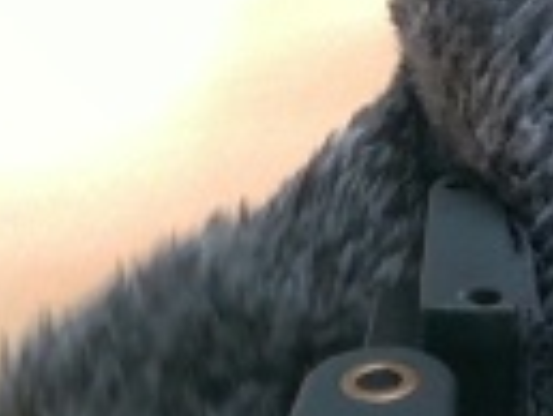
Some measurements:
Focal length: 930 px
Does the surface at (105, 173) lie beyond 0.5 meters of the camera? no
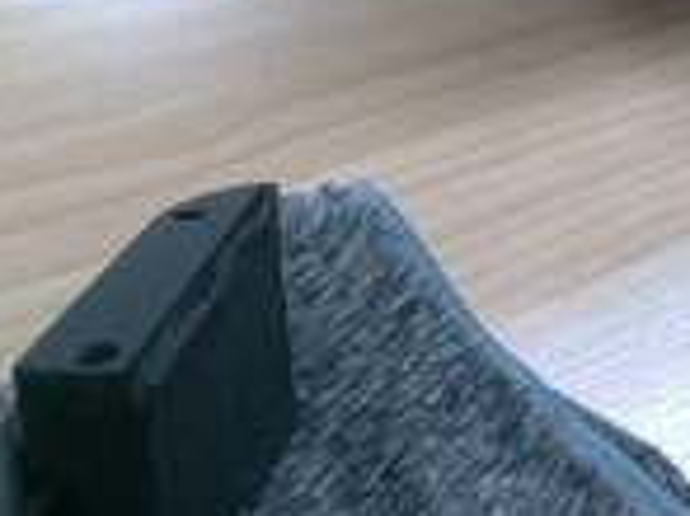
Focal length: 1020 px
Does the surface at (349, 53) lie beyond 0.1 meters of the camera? yes
